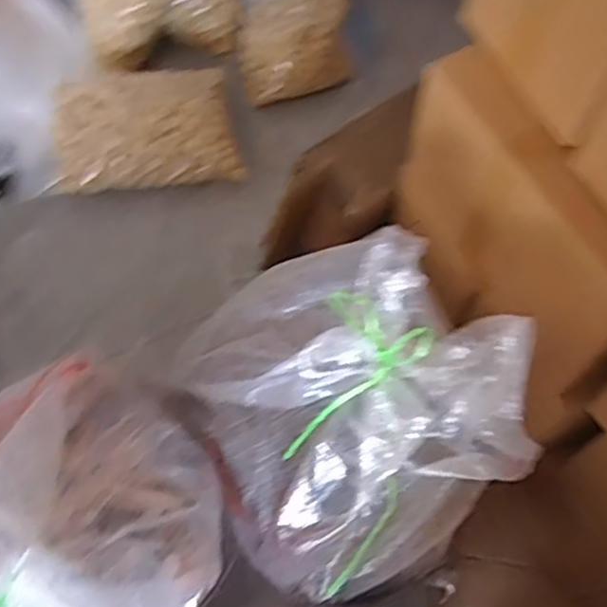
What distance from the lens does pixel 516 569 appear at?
117.8 centimetres

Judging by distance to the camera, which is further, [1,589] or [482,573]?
[482,573]

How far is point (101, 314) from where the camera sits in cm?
150.1

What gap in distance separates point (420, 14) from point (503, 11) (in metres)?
1.083

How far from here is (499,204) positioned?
30.27 inches

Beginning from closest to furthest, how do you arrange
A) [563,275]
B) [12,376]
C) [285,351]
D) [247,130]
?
1. [563,275]
2. [285,351]
3. [12,376]
4. [247,130]

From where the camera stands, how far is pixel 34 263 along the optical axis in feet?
4.796

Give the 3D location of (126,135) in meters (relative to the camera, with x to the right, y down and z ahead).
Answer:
(-0.354, -0.337, 1.465)

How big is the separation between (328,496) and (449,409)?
0.168 metres

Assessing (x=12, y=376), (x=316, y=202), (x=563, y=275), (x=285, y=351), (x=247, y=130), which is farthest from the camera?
(x=247, y=130)

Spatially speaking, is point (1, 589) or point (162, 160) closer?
point (1, 589)

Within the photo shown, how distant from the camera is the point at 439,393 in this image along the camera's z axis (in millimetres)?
671

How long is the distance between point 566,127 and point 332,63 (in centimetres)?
95.5

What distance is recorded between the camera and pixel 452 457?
71.0 centimetres

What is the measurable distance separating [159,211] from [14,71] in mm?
569

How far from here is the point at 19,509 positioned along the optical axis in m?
0.694

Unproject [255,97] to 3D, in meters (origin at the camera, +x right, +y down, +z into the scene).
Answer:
(-0.108, -0.467, 1.649)

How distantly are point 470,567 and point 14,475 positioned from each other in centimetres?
79.8

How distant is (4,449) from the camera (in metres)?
0.712

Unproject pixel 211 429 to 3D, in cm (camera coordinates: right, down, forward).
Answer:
(-11.4, 15.7, 90.2)

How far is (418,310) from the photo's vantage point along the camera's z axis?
0.737 metres

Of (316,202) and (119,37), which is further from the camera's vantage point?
(119,37)

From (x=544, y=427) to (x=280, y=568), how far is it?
37.1 cm
